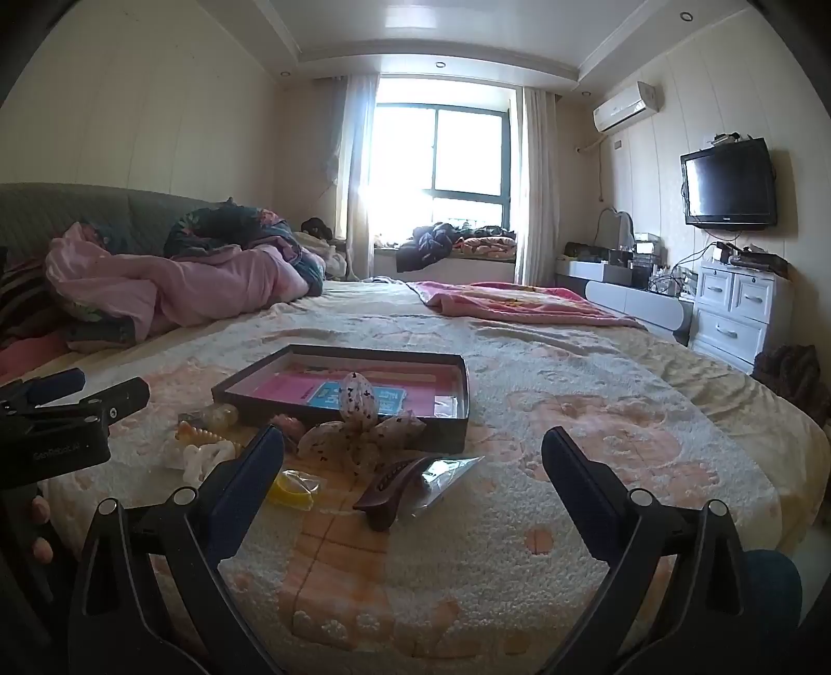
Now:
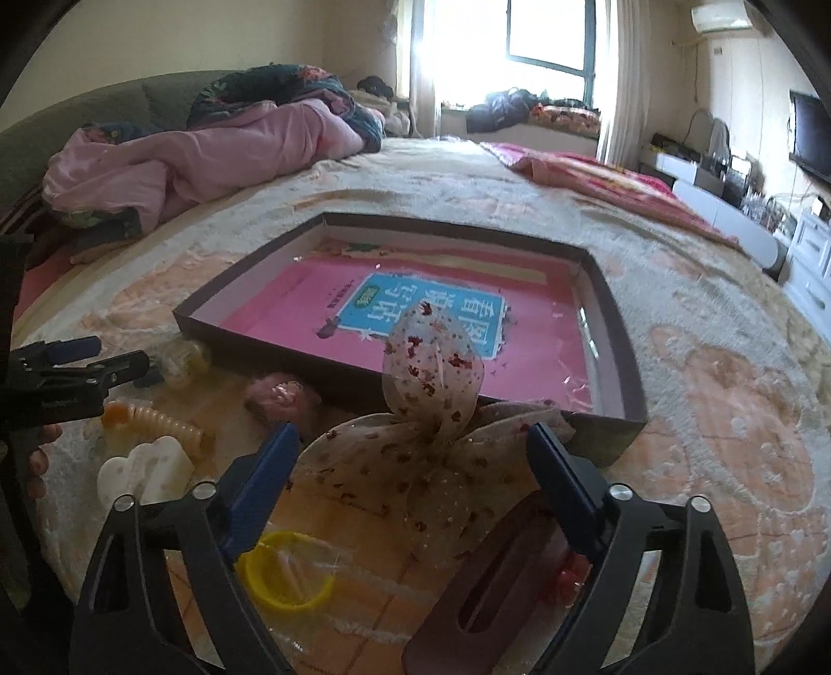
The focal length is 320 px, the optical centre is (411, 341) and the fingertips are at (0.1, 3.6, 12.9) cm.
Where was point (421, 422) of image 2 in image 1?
[354, 421]
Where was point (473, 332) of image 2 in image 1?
[385, 406]
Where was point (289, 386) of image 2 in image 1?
[292, 418]
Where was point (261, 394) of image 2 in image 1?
[279, 420]
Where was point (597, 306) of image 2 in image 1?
[462, 386]
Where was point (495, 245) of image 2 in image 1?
[405, 362]
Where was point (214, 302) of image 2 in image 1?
[236, 387]
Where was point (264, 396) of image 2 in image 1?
[280, 421]
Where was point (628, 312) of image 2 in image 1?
[491, 389]
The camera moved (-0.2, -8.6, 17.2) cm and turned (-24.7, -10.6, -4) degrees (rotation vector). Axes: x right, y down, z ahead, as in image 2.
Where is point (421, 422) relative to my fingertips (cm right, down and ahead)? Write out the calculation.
In image 1: (354, 421)
Lens distortion: small
Without the rotation = (354, 421) rotated by (24.7, 10.6, 4) degrees = (414, 278)
Parallax in y = 278 − 422 = -144 px
Pixels from centre = 278 − 341 = -63 px
Depth = (focal length × move down − pixels from centre × move ahead) / parallax = (320 × (-8.6) − (-63) × 17.2) / (-144) = (-2752 − (-1083.6)) / (-144) = -1668.4 / (-144) = 11.6 cm
Right of the camera = (x − centre x) × depth / focal length = (421 − 411) × 11.6 / 320 = 0.4 cm
Down from the camera = (y − centre y) × depth / focal length = (422 − 341) × 11.6 / 320 = 2.9 cm
Offset = (right, down, depth) − fingertips = (0.4, 2.9, 11.6) − (0.1, 3.6, 12.9) = (0.3, -0.7, -1.3) cm
Between the fingers? yes
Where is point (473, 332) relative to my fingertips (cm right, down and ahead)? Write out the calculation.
In image 1: (385, 406)
Lens distortion: small
Without the rotation = (385, 406) rotated by (24.7, 10.6, 4) degrees = (446, 266)
Parallax in y = 266 − 332 = -66 px
Pixels from centre = 266 − 341 = -75 px
Depth = (focal length × move down − pixels from centre × move ahead) / parallax = (320 × (-8.6) − (-75) × 17.2) / (-66) = (-2752 − (-1290)) / (-66) = -1462 / (-66) = 22.2 cm
Right of the camera = (x − centre x) × depth / focal length = (473 − 411) × 22.2 / 320 = 4.3 cm
Down from the camera = (y − centre y) × depth / focal length = (332 − 341) × 22.2 / 320 = -0.6 cm
Offset = (right, down, depth) − fingertips = (4.3, -0.6, 22.2) − (0.1, 3.6, 12.9) = (4.2, -4.2, 9.3) cm
Between the fingers? no
